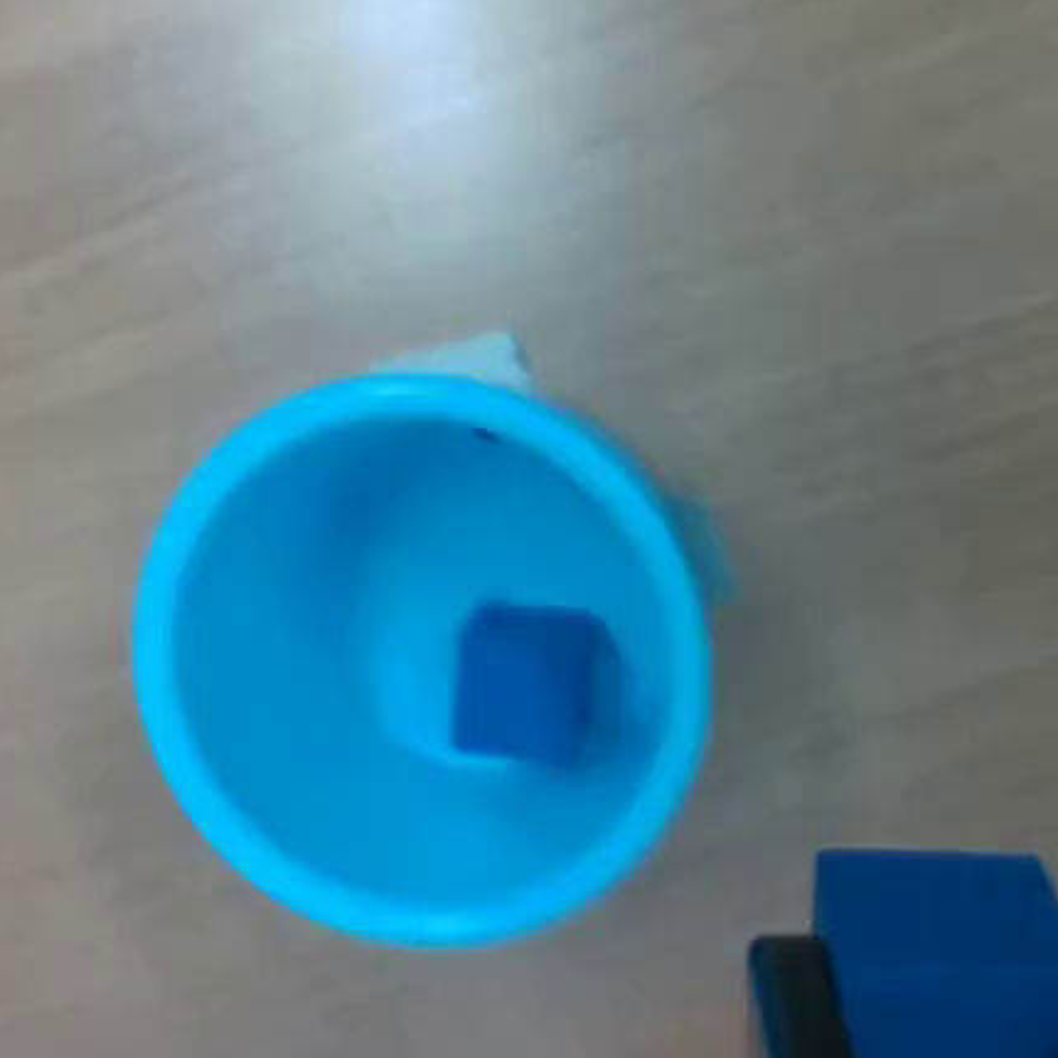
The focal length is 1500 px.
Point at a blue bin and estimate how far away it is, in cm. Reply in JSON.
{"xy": [326, 557], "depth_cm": 31.2}
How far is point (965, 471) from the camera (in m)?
0.316
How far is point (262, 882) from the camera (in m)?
0.264
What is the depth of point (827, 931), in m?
0.155
